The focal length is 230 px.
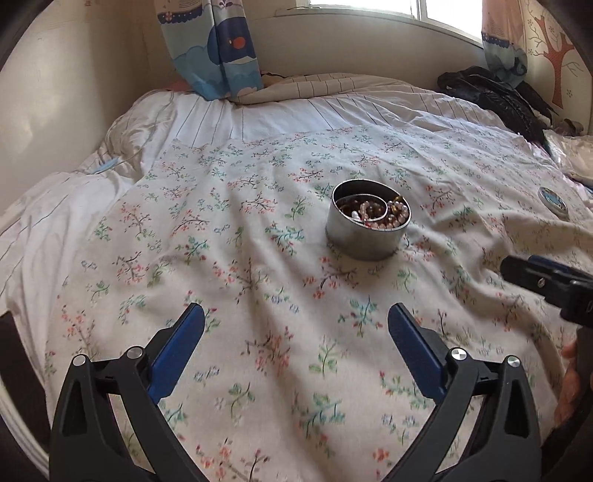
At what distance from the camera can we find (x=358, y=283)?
0.228 m

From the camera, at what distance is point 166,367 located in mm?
67

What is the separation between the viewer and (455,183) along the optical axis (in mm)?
283

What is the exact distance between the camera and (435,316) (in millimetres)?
184

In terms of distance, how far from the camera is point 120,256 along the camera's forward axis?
0.800 feet

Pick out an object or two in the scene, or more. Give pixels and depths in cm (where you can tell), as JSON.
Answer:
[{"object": "round patterned lid", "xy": [553, 200]}, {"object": "round metal tin", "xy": [365, 237], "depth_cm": 23.2}, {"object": "whale-print curtain", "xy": [215, 48]}, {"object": "flowered bedspread", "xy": [259, 282], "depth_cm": 22.3}]

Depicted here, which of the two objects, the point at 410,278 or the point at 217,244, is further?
the point at 217,244

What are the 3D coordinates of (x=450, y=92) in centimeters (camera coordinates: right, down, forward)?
(69.6, -66.7, 67.7)

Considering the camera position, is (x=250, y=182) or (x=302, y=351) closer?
(x=302, y=351)

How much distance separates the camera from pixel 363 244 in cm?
23.9

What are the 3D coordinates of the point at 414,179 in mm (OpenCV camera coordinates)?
(192, -99, 320)

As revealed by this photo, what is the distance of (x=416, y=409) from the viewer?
0.121 m

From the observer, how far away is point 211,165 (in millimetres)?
425

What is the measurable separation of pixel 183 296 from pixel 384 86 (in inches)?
37.12

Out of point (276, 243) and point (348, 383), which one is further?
point (276, 243)

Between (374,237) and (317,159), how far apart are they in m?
0.234

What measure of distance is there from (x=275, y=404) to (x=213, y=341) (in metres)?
0.084

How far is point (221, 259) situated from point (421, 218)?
0.908 feet
